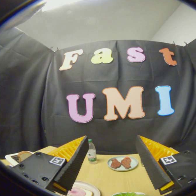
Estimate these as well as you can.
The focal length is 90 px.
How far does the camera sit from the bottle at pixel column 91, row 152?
~0.526 m
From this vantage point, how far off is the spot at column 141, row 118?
~0.735 m
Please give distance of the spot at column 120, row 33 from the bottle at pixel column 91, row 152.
~2.043 m
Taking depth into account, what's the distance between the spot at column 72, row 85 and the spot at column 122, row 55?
~0.625 m
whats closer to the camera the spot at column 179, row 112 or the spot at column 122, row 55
the spot at column 179, row 112
